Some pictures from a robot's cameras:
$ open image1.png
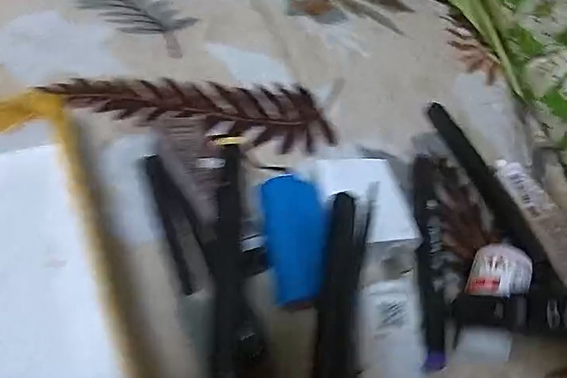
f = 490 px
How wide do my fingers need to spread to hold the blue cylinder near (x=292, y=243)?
3.1 cm.
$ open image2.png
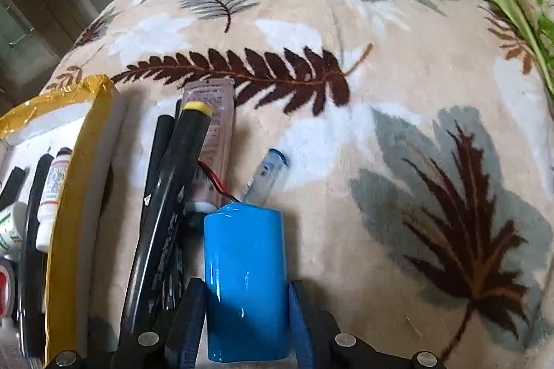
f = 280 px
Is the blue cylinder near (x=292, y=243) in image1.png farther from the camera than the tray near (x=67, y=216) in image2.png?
Yes.
